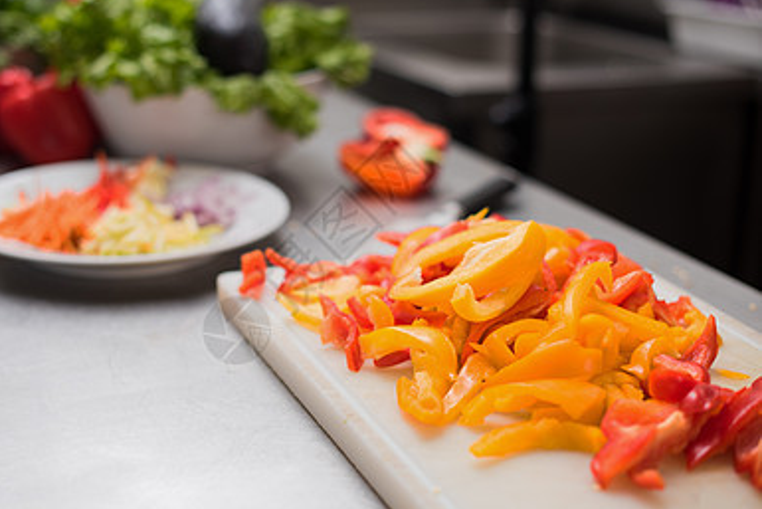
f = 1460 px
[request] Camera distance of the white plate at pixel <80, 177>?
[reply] 114.6 cm
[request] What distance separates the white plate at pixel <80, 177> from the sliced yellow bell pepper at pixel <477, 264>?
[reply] 41.8 cm
